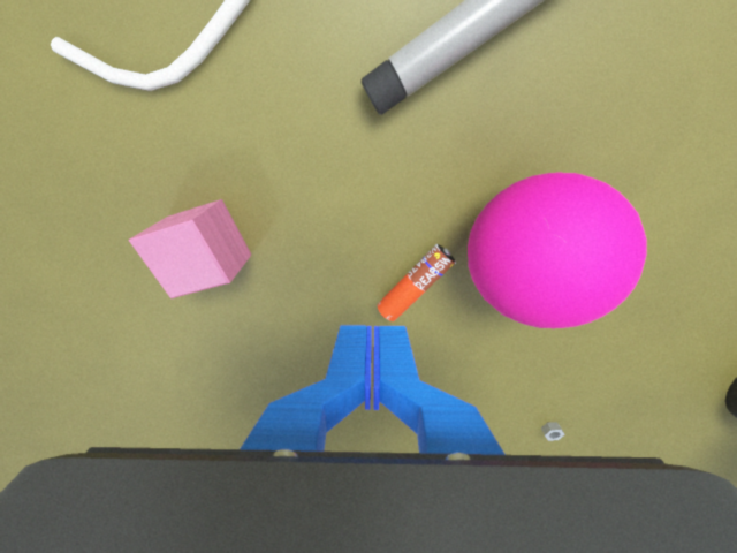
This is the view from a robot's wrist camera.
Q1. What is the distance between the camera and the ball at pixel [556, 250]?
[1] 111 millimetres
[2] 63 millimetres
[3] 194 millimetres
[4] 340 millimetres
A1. 1

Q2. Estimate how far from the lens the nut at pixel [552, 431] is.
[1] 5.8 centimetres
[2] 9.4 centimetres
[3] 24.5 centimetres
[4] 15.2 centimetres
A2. 3

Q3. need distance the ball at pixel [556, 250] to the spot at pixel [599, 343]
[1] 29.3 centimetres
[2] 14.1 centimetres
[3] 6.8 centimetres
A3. 2

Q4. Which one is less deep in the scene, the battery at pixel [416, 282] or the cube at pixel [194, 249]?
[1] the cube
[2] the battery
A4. 1

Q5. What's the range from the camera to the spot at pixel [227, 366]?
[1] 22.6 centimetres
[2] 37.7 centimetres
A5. 1

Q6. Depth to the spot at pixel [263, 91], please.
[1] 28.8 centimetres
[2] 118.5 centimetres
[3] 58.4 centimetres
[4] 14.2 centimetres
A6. 4

